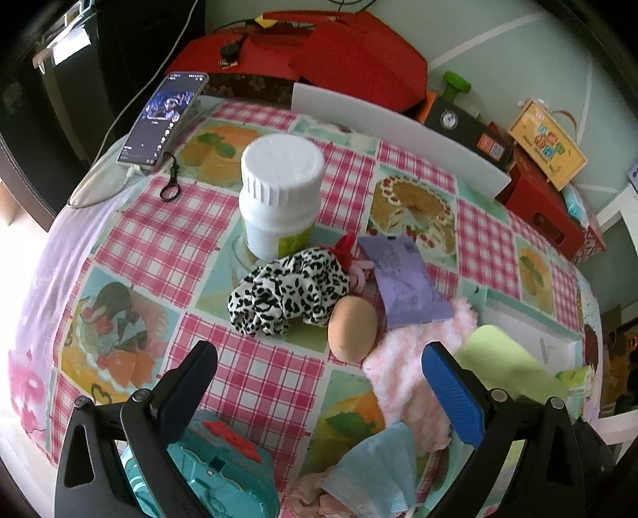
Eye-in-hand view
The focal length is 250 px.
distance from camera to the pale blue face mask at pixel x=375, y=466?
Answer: 12.9 centimetres
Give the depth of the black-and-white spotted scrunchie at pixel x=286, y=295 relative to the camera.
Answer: 15.7 centimetres
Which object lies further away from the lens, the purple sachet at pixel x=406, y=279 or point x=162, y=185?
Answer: point x=162, y=185
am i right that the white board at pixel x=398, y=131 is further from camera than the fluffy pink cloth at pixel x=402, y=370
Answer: yes
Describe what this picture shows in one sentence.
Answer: A robot gripper reaches toward a cluttered table with a patterned cloth, holding a white jar, an egg, a scrunchie, a purple packet, a phone and other household items.
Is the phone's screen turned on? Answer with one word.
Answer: Yes
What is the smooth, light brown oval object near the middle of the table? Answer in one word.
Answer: Egg
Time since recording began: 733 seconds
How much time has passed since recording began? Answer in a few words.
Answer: 733 seconds
